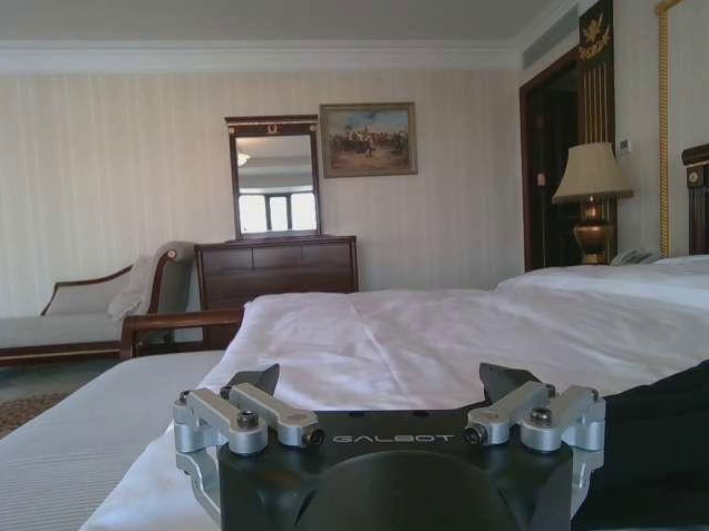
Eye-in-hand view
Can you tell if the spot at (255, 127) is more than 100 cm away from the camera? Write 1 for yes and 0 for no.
1
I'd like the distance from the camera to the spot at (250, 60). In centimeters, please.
358.5 cm from the camera.
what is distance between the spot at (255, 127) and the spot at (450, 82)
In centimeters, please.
Looks like 171.1 cm.
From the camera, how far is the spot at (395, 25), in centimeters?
I'd say 340.7 cm.
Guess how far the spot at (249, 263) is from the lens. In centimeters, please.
Estimated at 317.9 cm.
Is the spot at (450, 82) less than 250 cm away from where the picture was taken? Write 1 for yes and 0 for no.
0
